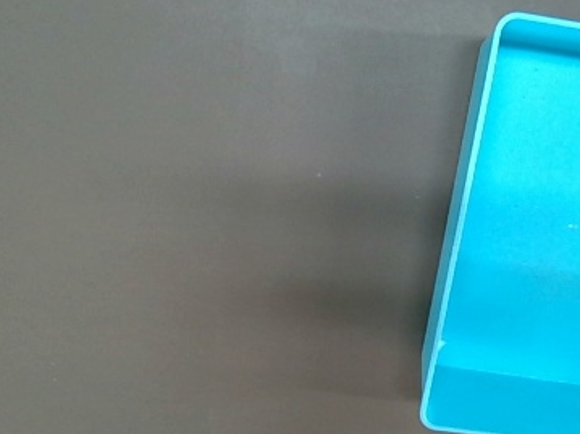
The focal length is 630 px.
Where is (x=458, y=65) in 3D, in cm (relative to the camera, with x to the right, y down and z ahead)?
(14.1, -12.7, 51.7)

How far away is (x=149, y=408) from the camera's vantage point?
62.0cm

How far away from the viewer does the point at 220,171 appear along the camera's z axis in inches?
22.09

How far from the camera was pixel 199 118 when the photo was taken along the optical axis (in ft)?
1.814

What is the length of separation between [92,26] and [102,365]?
0.312 m

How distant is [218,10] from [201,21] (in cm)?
1.8

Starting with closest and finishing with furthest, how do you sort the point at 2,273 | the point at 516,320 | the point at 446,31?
the point at 446,31, the point at 516,320, the point at 2,273

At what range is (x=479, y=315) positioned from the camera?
22.08 inches

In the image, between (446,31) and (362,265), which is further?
(362,265)

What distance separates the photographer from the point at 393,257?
0.559m

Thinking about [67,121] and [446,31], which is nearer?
[446,31]

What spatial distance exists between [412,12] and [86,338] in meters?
0.421

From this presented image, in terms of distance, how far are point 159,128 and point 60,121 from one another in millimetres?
87

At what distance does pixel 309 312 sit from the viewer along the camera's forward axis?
0.579 metres

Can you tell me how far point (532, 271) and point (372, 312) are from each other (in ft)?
0.492

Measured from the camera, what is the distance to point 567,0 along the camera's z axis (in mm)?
496

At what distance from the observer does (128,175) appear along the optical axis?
1.875ft

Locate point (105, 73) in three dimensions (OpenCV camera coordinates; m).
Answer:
(-0.156, -0.122, 0.555)

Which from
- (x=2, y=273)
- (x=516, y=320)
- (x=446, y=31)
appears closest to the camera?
(x=446, y=31)

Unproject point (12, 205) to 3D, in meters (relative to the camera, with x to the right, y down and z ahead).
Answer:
(-0.250, -0.009, 0.590)

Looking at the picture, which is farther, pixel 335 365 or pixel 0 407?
pixel 0 407

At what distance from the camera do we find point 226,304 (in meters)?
0.587

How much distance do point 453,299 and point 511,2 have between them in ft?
0.855
